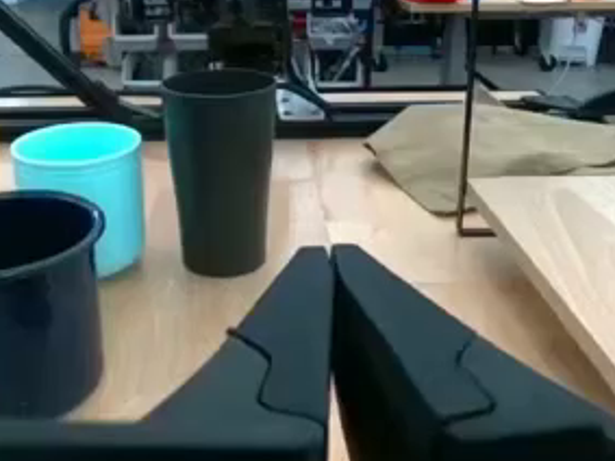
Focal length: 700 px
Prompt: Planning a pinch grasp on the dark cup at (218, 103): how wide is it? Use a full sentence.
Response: Side to side, the width of the dark cup at (218, 103) is about 2.5 inches.

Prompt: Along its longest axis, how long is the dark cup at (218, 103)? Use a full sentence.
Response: In real life, the dark cup at (218, 103) is about 5.4 inches long.

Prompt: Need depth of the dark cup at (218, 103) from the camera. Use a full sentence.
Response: The dark cup at (218, 103) appears at a camera distance of 16.6 inches.

